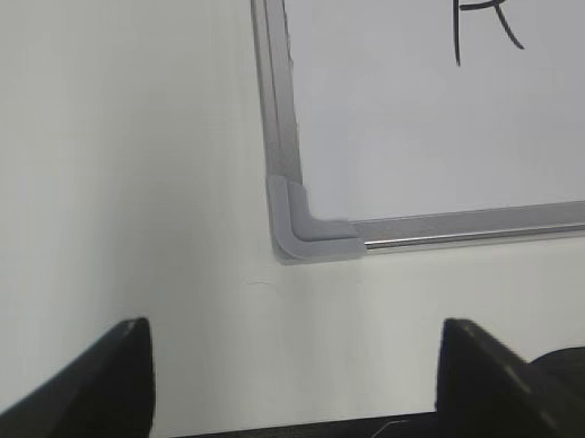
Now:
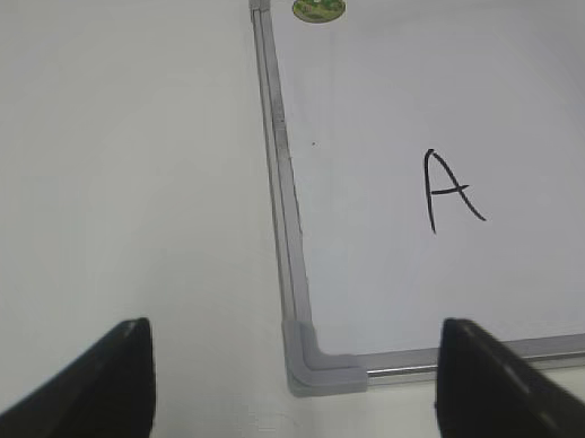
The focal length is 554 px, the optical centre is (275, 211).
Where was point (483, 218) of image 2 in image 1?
[521, 45]
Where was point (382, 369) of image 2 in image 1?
[382, 240]
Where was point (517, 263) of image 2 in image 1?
[554, 108]
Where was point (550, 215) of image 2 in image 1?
out of view
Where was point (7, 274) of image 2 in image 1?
out of view
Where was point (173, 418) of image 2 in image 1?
[142, 289]
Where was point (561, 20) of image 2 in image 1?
out of view
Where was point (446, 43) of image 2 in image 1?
out of view
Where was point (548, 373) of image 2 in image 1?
[566, 241]
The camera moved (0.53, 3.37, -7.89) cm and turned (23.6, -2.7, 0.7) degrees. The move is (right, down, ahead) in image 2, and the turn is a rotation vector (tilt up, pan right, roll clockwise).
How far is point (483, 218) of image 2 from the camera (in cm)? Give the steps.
Same point in image 1: (521, 45)
Lens distortion: small
Corrected for the turn = (521, 45) rotated by (-23.6, 2.7, -0.7) degrees = (543, 274)
Parallax in x = 543 - 483 = 60 px
Pixels from centre = 543 - 275 = 268 px
Depth = (focal length × move right - pixels from centre × move ahead) / parallax = (554 × 0.53 - 268 × (-7.89)) / 60 = (293.62 - (-2114.52)) / 60 = 2408.14 / 60 = 40.1 cm
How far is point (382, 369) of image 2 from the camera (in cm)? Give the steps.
Same point in image 1: (382, 240)
Lens distortion: small
Corrected for the turn = (382, 240) rotated by (-23.6, 2.7, -0.7) degrees = (426, 488)
Parallax in y = 488 - 369 = 119 px
Pixels from centre = 488 - 211 = 277 px
Depth = (focal length × move down - pixels from centre × move ahead) / parallax = (554 × 3.37 - 277 × (-7.89)) / 119 = (1866.98 - (-2185.53)) / 119 = 4052.51 / 119 = 34.1 cm
